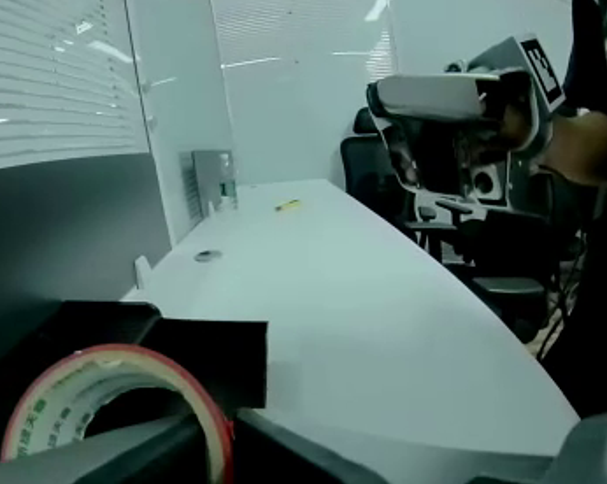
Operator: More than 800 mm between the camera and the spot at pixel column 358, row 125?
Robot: yes
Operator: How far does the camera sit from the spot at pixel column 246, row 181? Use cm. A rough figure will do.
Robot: It's 179 cm away.
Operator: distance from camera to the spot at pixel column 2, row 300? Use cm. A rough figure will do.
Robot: That's 14 cm.
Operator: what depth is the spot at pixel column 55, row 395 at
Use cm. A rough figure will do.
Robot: It's roughly 7 cm from the lens.
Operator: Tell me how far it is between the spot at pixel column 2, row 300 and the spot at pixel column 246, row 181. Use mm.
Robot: I'd say 1721 mm.
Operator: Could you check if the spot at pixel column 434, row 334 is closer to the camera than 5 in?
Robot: no
